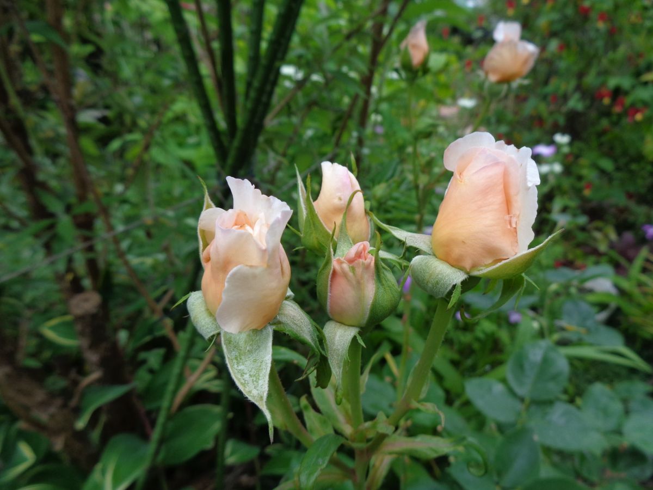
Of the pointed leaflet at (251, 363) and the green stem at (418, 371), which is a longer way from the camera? The green stem
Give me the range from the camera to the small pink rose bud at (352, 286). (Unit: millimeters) 135 millimeters
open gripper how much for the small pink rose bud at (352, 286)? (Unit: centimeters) 1.2 centimeters
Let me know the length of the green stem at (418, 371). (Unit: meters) 0.053 meters
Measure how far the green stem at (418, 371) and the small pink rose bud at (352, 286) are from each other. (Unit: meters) 0.046 meters
